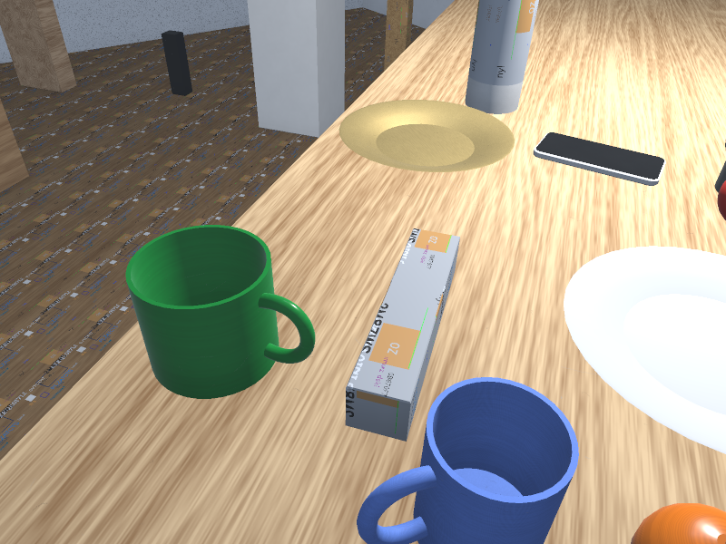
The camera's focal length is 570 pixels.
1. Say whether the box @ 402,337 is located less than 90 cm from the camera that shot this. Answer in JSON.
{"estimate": true}
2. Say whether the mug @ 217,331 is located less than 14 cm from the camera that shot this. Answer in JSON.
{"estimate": false}
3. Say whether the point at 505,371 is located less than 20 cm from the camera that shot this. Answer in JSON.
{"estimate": false}
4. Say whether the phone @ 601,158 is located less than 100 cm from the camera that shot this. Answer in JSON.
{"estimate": true}
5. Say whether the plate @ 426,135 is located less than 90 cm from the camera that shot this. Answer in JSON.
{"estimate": true}
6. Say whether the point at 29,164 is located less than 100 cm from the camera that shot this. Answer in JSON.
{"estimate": false}
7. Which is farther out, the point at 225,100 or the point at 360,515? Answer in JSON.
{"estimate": "point at 225,100"}
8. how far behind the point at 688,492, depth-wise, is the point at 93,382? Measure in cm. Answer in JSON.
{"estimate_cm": 5.6}
